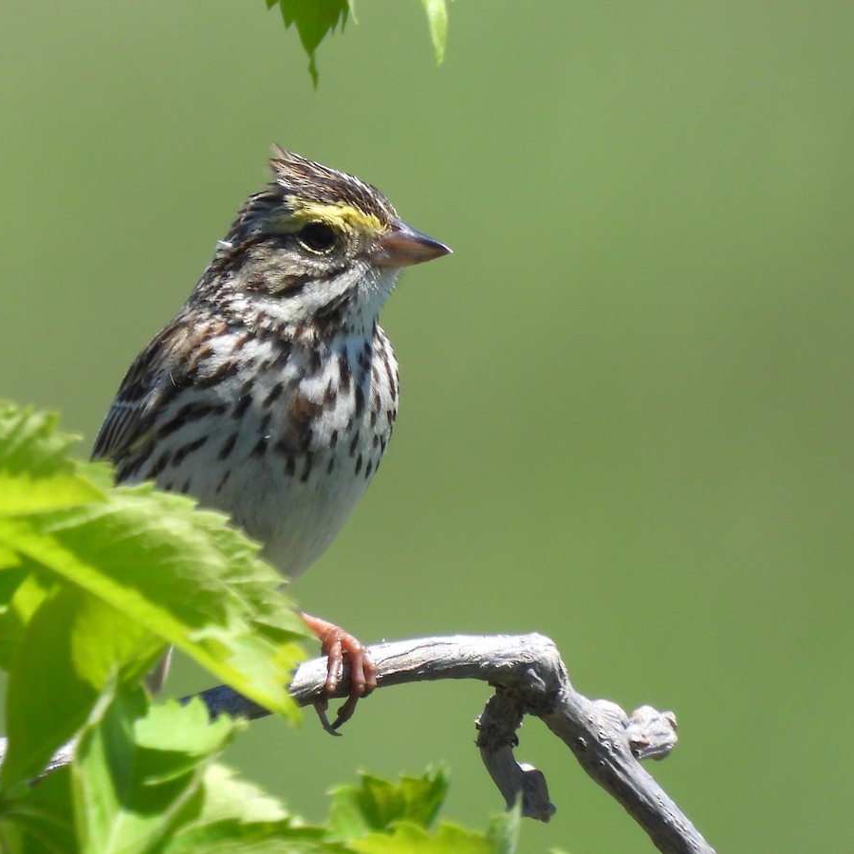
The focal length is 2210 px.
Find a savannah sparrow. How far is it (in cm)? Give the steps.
Pixel: (278, 380)
Edge pixels: (309, 160), (324, 721)
Span in the image = √((324 - 309)² + (721 - 160)²) = 561 px
Actual span ≈ 9.8 cm
Distance = focal length × actual span / span in the image = 2210 × 9.8 / 561 = 38.6 cm
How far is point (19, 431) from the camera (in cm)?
19.3
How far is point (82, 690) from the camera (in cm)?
20.1
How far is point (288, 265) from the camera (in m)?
0.393
